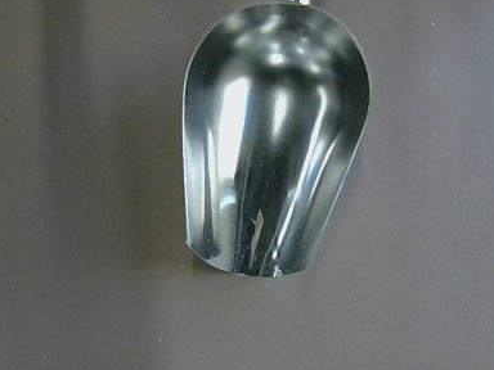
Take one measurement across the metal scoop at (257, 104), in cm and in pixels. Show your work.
Real size ≈ 9.5 cm
Edges: (183, 104), (368, 104)
Size in pixels = 368 − 183 = 185 px
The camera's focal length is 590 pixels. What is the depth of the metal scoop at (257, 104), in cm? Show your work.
Depth = focal length × real size / size in pixels = 590 × 9.5 / 185 = 30.3 cm
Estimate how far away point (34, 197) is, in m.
0.34
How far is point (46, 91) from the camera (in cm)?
34.3
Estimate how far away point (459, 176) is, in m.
0.34
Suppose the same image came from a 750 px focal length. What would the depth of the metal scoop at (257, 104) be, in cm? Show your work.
Depth = focal length × real size / size in pixels = 750 × 9.5 / 185 = 38.5 cm
